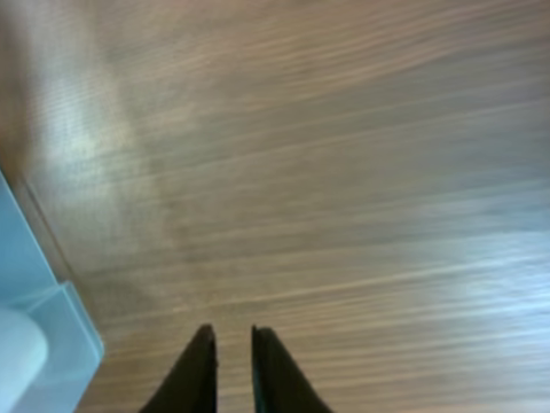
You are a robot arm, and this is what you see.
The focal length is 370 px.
[request] How far back from the lens is the point at x=304, y=328?
(A) 0.262 metres
(B) 0.055 metres
(C) 0.120 metres
(D) 0.570 metres
[reply] A
[request] between the point at x=84, y=225 and the point at x=83, y=44 which is further from camera
(A) the point at x=83, y=44
(B) the point at x=84, y=225
[reply] B
[request] Depth reading at the point at x=183, y=181?
(A) 0.457 metres
(B) 0.236 metres
[reply] B
[request] At what distance from the camera does the point at x=450, y=65 appear?
(A) 0.208 metres
(B) 0.437 metres
(C) 0.047 metres
(D) 0.099 metres
[reply] A
